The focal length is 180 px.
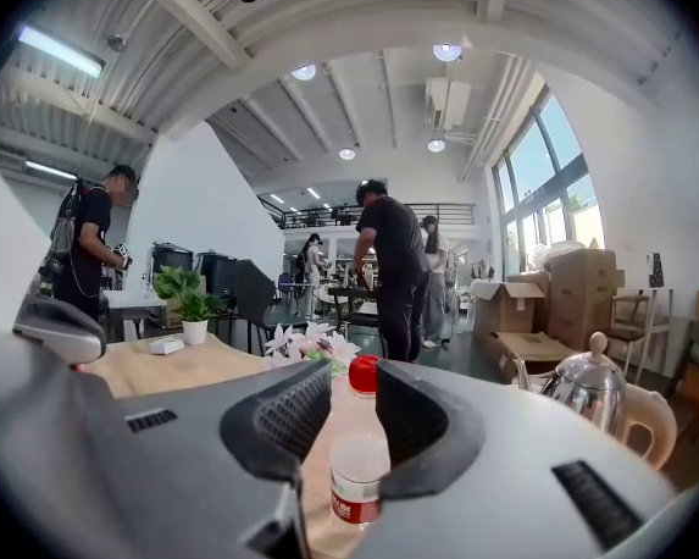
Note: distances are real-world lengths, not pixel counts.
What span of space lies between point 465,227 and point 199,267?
7123mm

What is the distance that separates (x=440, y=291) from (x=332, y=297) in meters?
1.35

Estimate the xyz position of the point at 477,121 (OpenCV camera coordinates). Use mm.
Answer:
(3608, -4417, 3508)

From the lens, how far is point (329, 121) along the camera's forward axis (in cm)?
508.7

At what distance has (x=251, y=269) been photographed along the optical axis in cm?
102.9

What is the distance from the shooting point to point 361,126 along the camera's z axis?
16.938 feet

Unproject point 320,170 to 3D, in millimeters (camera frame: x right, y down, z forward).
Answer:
(-1169, -4306, 6555)

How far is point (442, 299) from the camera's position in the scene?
207.5cm

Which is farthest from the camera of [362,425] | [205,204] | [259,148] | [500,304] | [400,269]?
[259,148]

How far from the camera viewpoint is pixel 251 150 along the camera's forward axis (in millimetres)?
5681

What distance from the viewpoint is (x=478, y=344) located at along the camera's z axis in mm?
2039

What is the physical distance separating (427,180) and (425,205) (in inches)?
38.79

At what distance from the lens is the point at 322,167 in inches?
257.02

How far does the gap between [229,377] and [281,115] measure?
7359 millimetres

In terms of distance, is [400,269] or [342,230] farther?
[342,230]

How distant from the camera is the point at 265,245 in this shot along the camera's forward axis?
4469mm

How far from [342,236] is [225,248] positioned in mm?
4109

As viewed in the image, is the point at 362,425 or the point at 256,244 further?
the point at 256,244

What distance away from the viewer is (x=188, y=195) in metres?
2.24

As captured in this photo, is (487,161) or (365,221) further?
(487,161)

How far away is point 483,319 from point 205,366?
273.1 cm

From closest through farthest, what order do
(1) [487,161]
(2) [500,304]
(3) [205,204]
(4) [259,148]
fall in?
(2) [500,304] → (3) [205,204] → (1) [487,161] → (4) [259,148]

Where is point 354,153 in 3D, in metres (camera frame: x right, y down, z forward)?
(0.146, -3.997, 5.112)
